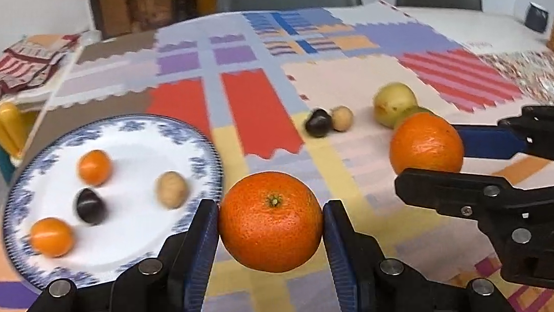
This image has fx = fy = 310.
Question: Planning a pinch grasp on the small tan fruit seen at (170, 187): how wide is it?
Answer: That'd be about 2.8 centimetres.

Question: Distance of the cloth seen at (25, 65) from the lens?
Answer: It's about 101.9 centimetres away.

